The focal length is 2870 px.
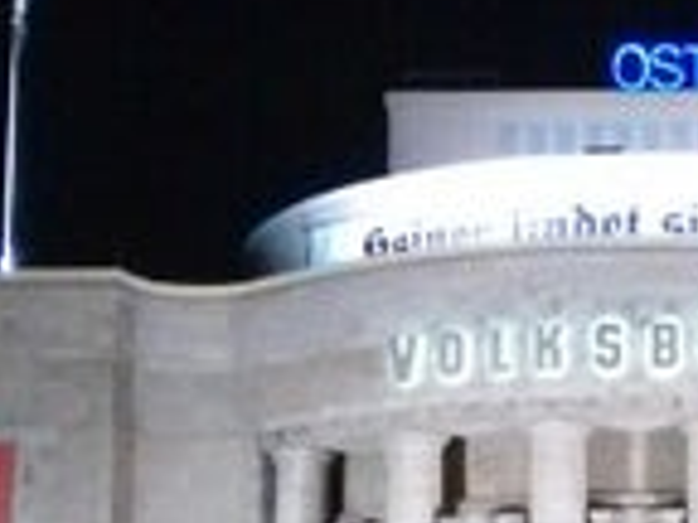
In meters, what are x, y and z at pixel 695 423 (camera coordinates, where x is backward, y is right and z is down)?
(-57.88, 6.99, 3.28)

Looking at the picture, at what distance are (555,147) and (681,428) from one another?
1040cm

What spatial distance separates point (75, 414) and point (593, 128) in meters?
13.8

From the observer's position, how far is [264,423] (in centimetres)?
6260

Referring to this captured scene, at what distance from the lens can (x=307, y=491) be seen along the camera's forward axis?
62.5 m

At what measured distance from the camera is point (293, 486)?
62377 mm

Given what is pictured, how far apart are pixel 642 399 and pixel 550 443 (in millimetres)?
2113

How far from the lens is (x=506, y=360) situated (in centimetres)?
5843

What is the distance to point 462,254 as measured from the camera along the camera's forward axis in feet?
195

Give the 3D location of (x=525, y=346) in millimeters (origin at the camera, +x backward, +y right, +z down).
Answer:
(-58419, 3578, 1712)

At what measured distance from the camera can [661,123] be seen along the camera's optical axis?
66.4 m

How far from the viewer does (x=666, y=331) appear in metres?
57.7

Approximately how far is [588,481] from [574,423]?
3196 millimetres

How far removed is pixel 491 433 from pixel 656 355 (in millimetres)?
4538

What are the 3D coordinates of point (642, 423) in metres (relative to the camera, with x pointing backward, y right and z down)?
(-58.28, 5.94, 3.30)

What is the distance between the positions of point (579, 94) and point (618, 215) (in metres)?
5.47

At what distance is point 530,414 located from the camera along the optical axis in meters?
58.4

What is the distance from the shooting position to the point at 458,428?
195 ft
